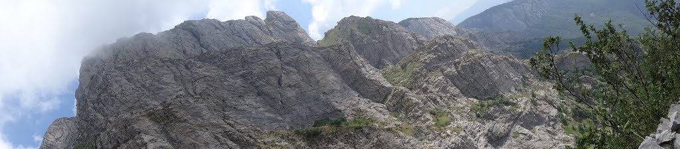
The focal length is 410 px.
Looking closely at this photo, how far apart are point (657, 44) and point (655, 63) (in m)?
5.38

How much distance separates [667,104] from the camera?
28.5 metres

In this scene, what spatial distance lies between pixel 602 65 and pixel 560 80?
5.50 meters

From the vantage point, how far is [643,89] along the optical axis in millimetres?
32281

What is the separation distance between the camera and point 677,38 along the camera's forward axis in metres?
33.2

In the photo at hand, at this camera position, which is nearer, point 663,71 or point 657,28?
point 663,71

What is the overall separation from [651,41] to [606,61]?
597cm

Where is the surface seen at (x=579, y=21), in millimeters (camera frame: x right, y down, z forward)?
(19312, -4286, 33062)

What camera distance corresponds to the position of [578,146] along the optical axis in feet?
95.3

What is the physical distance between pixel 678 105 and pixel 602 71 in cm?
1198

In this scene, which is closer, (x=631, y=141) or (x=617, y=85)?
(x=631, y=141)

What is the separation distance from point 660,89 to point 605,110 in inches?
143

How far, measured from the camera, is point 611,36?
33.4 meters

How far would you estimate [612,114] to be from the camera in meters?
32.1

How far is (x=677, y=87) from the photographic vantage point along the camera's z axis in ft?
93.4

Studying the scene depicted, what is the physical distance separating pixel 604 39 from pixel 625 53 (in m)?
2.61

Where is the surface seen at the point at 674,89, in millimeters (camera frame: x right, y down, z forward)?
(23353, 1020, 28625)

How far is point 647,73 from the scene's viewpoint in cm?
3119

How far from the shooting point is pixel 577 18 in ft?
107

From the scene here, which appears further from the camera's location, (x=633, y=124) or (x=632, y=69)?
(x=632, y=69)

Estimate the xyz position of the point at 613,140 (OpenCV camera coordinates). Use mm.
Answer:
(17879, 4334, 26750)
